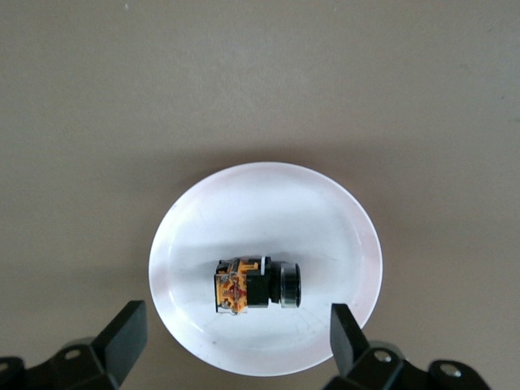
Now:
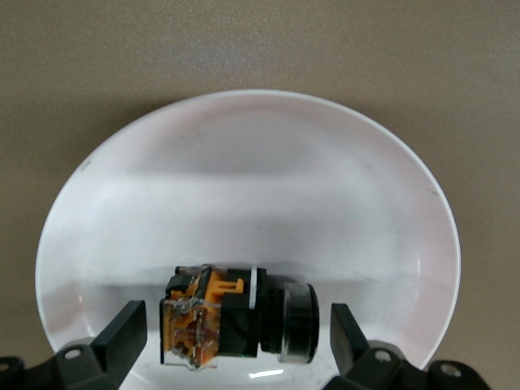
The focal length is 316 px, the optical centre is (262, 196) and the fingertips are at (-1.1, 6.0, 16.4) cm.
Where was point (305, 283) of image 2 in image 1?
[294, 263]
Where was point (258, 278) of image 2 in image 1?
[266, 261]
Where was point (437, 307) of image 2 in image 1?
[373, 273]
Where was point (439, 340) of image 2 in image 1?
[378, 293]
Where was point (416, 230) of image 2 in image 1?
[355, 227]
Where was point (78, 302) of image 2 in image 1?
[167, 283]
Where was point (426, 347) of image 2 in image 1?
[371, 298]
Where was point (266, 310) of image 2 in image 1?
[270, 276]
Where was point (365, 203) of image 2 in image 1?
[323, 213]
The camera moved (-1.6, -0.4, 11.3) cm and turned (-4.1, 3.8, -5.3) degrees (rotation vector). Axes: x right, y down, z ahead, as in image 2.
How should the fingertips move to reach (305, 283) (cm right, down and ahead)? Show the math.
Match in image 1: (294, 263)
Lens distortion: small
Without the rotation = (294, 263) rotated by (4.1, -3.8, 5.3) degrees = (268, 241)
Parallax in y = 241 - 283 = -42 px
Pixels from centre = 241 - 196 = 45 px
Depth = (focal length × move down - pixels from centre × move ahead) / parallax = (316 × (-0.4) - 45 × 11.3) / (-42) = (-126.4 - 508.5) / (-42) = -634.9 / (-42) = 15.1 cm
Right of the camera = (x - centre x) × depth / focal length = (305 - 262) × 15.1 / 316 = 2.1 cm
Down from the camera = (y - centre y) × depth / focal length = (283 - 196) × 15.1 / 316 = 4.2 cm
From the fingertips = (right, down, depth) - fingertips = (2.1, 4.2, 15.1) - (-1.1, 6.0, 16.4) = (3.2, -1.8, -1.3) cm
Between the fingers? no
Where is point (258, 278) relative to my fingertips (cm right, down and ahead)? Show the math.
Match in image 1: (266, 261)
Lens distortion: small
Without the rotation = (266, 261) rotated by (4.1, -3.8, 5.3) degrees = (240, 237)
Parallax in y = 237 - 278 = -41 px
Pixels from centre = 237 - 196 = 41 px
Depth = (focal length × move down - pixels from centre × move ahead) / parallax = (316 × (-0.4) - 41 × 11.3) / (-41) = (-126.4 - 463.3) / (-41) = -589.7 / (-41) = 14.4 cm
Right of the camera = (x - centre x) × depth / focal length = (258 - 262) × 14.4 / 316 = -0.2 cm
Down from the camera = (y - centre y) × depth / focal length = (278 - 196) × 14.4 / 316 = 3.7 cm
From the fingertips = (right, down, depth) - fingertips = (-0.2, 3.7, 14.4) - (-1.1, 6.0, 16.4) = (0.9, -2.3, -2.0) cm
Between the fingers? no
